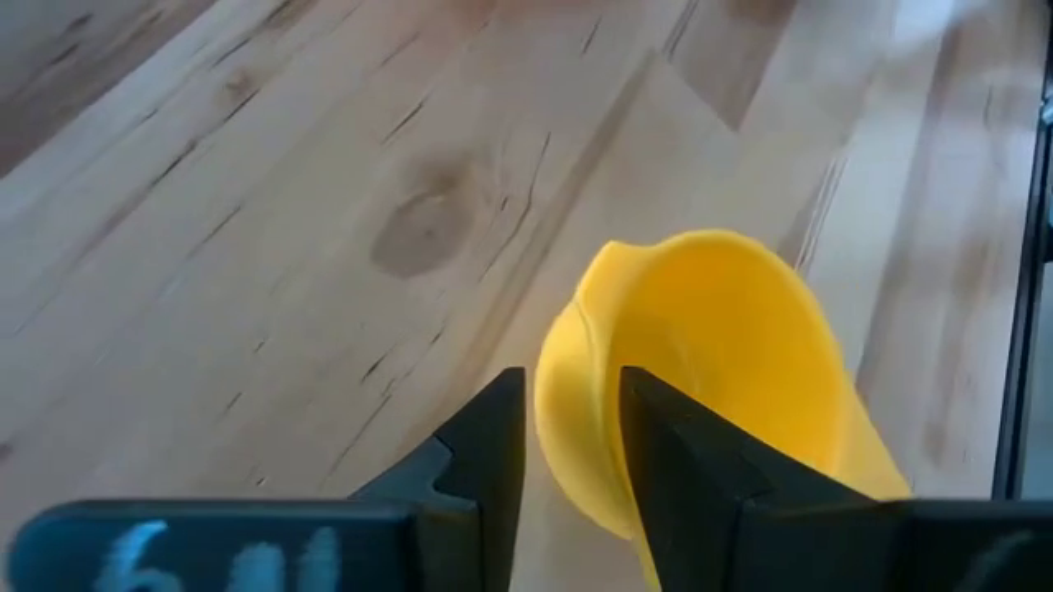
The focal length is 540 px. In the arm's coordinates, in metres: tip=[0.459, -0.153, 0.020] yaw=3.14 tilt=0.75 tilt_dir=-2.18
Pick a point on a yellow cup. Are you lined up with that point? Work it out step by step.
Yellow cup: pixel (723, 395)
Spot straight below the gripper: (533, 398)
Offset right in the picture ≈ 0.051 m
Offset up in the picture ≈ 0.002 m
Picture right, in the arm's axes = (cos(yaw), sin(yaw)) = (cos(3.14), sin(3.14)) = (-1.000, 0.002)
Picture up, in the arm's axes = (-sin(yaw), cos(yaw)) = (-0.002, -1.000)
Move = offset right × picture right + offset up × picture up = 0.051 × (-1.000, 0.002) + 0.002 × (-0.002, -1.000) = (-0.051, -0.002) m
Goal = tip + move = (0.459, -0.153) + (-0.051, -0.002) = (0.408, -0.155) m
Length of the move = √((-0.051)² + (-0.002)²) = 0.051 m
Lined up (within 0.02 m)? 0.051 ≥ 0.02, so no
